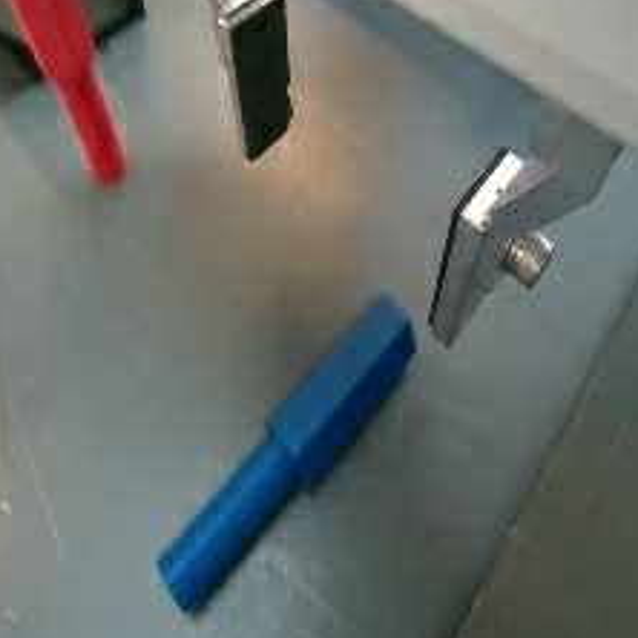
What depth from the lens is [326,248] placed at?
195 mm

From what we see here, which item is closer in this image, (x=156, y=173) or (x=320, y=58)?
(x=156, y=173)

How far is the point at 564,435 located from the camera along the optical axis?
153 millimetres

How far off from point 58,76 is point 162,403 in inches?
3.99

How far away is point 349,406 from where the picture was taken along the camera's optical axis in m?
0.149

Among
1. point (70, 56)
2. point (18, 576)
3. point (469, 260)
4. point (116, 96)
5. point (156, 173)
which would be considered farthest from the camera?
point (116, 96)

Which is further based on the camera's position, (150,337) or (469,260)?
(150,337)

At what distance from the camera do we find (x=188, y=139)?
22.1 centimetres

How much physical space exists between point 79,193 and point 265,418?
123 millimetres

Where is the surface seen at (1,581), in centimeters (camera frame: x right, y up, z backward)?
(-10.0, -6.2, -14.3)

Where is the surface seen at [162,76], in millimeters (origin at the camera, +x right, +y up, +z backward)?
(-85, 99, -241)

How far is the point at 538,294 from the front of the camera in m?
0.187

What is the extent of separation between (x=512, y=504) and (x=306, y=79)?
0.185 m

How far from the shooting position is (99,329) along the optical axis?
17.9 cm

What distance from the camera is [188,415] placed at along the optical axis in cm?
16.5

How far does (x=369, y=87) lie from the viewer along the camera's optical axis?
23.8 cm

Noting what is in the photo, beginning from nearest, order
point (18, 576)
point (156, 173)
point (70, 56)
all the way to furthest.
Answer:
point (18, 576), point (70, 56), point (156, 173)

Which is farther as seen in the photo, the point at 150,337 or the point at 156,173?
the point at 156,173

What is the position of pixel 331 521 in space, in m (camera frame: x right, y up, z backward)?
(0.004, -0.051, -0.151)

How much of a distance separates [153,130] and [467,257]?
175mm

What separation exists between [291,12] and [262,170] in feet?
0.327

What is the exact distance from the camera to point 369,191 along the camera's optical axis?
0.686ft

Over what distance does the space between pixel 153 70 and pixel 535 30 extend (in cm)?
22.7
